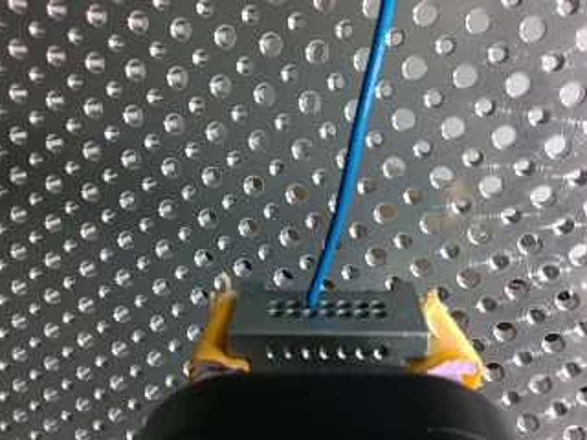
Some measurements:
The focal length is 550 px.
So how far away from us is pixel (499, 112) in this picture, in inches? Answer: 8.4 in
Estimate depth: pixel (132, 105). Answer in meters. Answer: 0.255 m
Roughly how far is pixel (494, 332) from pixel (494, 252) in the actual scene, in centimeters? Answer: 3.7 cm
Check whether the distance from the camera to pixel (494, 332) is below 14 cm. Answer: no
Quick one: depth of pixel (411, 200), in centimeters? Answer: 23.3 cm
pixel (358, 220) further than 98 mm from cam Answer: yes
